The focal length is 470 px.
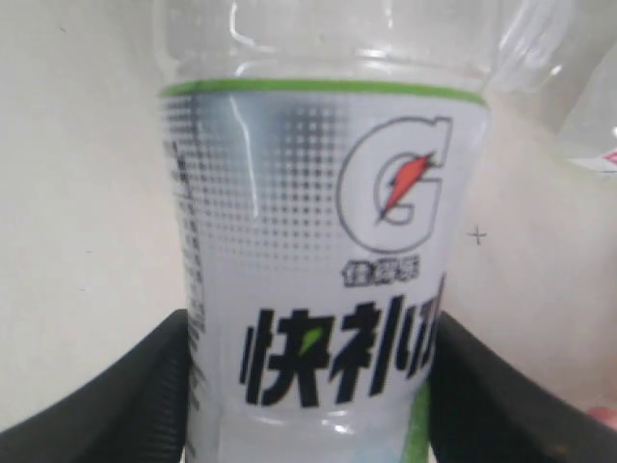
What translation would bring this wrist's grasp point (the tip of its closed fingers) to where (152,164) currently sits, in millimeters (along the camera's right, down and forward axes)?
(-79, -58, 120)

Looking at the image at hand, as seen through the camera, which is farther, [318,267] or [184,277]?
[184,277]

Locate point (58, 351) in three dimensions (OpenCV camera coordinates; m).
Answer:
(-0.133, 0.074, 0.257)

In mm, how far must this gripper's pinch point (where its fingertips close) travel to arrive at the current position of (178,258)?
146

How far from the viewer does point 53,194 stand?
244 millimetres

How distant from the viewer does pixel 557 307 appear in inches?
9.80

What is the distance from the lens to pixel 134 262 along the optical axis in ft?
0.816

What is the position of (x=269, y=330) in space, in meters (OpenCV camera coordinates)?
(-0.006, 0.020, 0.083)

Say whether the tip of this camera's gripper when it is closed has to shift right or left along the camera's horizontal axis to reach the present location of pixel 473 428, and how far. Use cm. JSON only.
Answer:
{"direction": "right", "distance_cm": 2.8}

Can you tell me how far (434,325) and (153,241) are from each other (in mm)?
177

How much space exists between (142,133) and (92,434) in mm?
192

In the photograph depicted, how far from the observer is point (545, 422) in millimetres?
71

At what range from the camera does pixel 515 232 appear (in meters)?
0.243

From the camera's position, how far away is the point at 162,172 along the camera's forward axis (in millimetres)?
241

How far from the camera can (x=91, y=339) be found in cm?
25.6

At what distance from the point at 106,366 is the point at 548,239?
24.1cm

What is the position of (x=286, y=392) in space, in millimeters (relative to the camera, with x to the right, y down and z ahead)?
(-4, 32, 85)

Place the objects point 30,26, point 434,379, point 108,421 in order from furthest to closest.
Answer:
point 30,26 > point 434,379 > point 108,421

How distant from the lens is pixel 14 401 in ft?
0.859

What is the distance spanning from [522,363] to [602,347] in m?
0.042

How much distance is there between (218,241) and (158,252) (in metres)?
0.177

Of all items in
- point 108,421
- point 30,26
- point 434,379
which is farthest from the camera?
point 30,26

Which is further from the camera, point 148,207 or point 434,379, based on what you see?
point 148,207

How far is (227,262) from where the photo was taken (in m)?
0.082

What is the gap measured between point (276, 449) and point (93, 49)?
21.3 cm

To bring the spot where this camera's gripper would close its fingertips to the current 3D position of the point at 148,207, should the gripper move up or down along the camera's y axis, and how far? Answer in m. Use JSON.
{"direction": "up", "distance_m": 0.036}

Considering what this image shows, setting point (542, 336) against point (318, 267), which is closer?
point (318, 267)
